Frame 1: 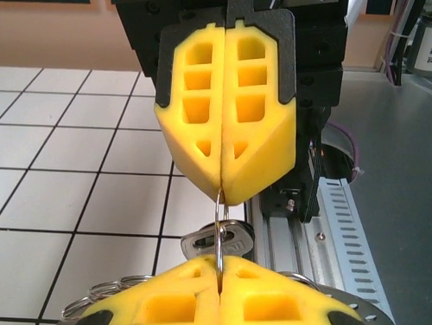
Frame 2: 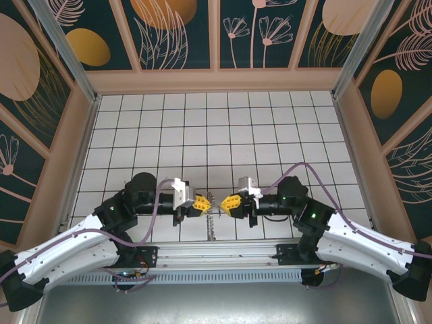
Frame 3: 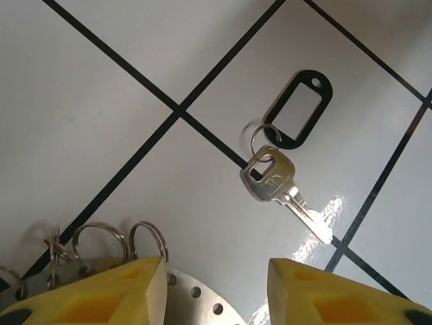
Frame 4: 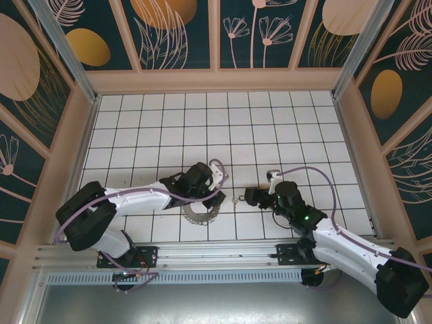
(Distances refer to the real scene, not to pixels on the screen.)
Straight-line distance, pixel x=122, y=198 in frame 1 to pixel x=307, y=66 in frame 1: 12.9 in.
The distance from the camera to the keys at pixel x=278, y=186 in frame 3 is 6.3 in.
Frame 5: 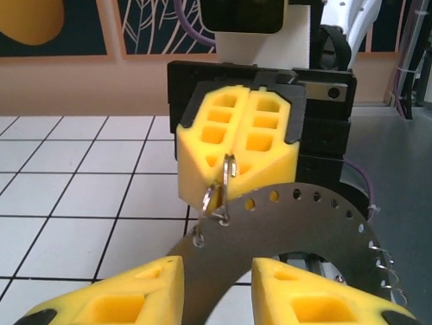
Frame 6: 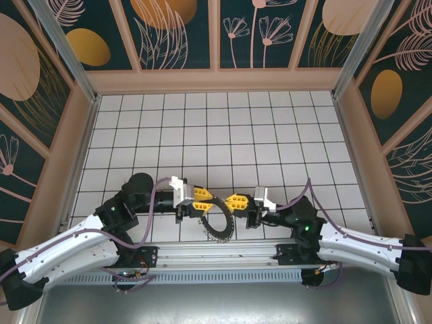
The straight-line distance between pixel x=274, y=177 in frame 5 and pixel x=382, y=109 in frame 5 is 26.1 in.
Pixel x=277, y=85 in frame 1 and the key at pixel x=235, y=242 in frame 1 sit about 2.2 in from each other.
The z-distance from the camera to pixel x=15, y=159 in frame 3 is 5.4 in.
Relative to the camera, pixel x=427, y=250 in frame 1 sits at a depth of 15.4 in.
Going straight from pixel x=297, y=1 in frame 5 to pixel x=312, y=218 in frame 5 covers 3.9 in.
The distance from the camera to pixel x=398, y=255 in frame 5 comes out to 16.6 in.
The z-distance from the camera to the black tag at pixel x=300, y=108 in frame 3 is 6.8 in.
